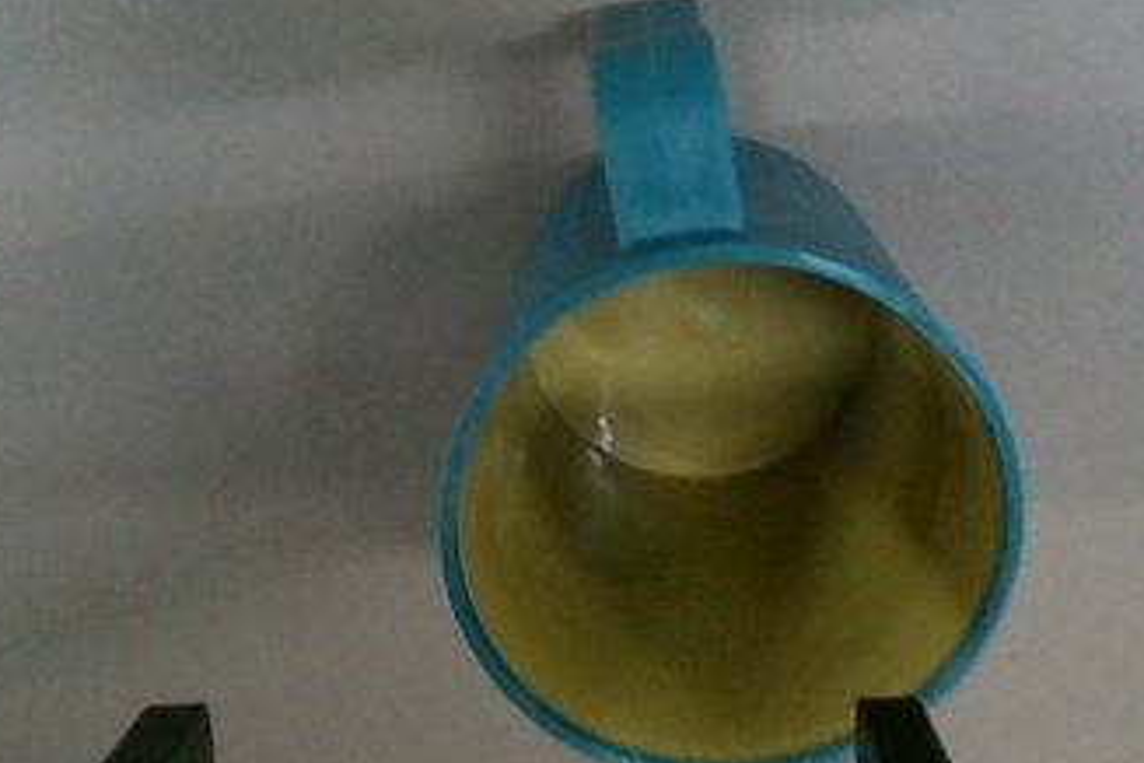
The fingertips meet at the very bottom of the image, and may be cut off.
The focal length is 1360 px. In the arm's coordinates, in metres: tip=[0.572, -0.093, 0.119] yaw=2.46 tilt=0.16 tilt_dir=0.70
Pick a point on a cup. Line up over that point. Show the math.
Cup: at (732, 495)
Where the gripper would land: (585, 384)
Error right in the picture ≈ 0.030 m
Error up in the picture ≈ -0.023 m
Picture right, in the arm's axes = (cos(yaw), sin(yaw)) = (cos(2.46), sin(2.46)) = (-0.777, 0.630)
Picture up, in the arm's axes = (-sin(yaw), cos(yaw)) = (-0.630, -0.777)
Move = error right × picture right + error up × picture up = 0.030 × (-0.777, 0.630) + (-0.023) × (-0.630, -0.777) = (-0.009, 0.037) m
Target = tip + move = (0.572, -0.093) + (-0.009, 0.037) = (0.563, -0.056) m
Distance to move = √((-0.009)² + 0.037²) = 0.038 m
Lined up already (within 0.02 m)? 0.038 ≥ 0.02, so no
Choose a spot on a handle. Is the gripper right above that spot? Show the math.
Handle: at (655, 75)
Where the gripper would land: (585, 384)
Error right in the picture ≈ 0.015 m
Error up in the picture ≈ 0.071 m
Picture right, in the arm's axes = (cos(yaw), sin(yaw)) = (cos(2.46), sin(2.46)) = (-0.777, 0.630)
Picture up, in the arm's axes = (-sin(yaw), cos(yaw)) = (-0.630, -0.777)
Move = error right × picture right + error up × picture up = 0.015 × (-0.777, 0.630) + 0.071 × (-0.630, -0.777) = (-0.056, -0.046) m
Target = tip + move = (0.572, -0.093) + (-0.056, -0.046) = (0.516, -0.139) m
Distance to move = √((-0.056)² + (-0.046)²) = 0.072 m
Lined up (within 0.02 m)? 0.072 ≥ 0.02, so no
